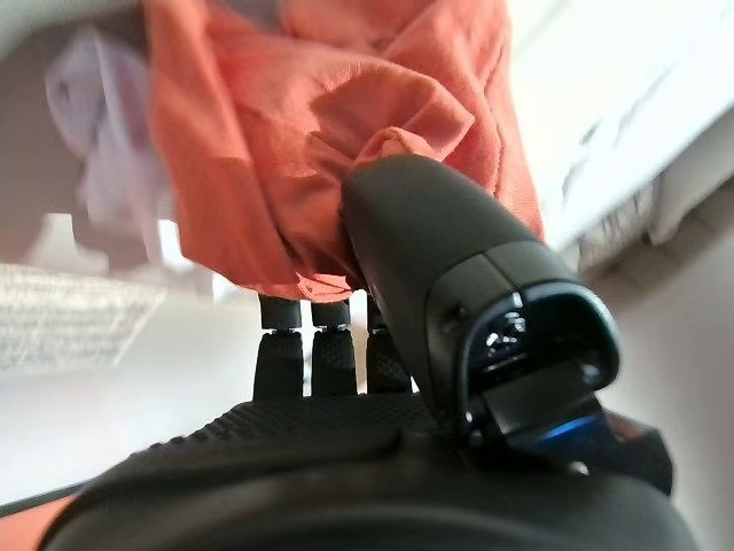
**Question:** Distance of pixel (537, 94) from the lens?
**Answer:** 0.483 meters

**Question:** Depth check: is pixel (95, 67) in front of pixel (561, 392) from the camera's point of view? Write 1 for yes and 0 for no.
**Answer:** 0

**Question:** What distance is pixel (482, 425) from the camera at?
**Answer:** 0.052 meters

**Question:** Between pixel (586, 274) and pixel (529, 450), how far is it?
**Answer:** 2.221 meters

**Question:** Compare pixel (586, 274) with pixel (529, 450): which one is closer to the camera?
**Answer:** pixel (529, 450)

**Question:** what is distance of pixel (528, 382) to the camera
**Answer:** 0.052 meters

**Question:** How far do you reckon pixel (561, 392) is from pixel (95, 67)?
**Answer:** 0.271 meters

